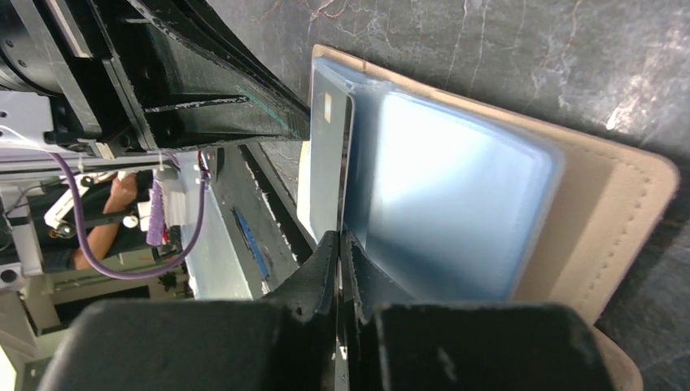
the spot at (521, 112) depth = 9.2 cm
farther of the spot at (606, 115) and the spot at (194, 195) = the spot at (194, 195)
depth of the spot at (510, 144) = 8.3 cm
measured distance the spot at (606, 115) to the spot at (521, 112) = 2.0 cm
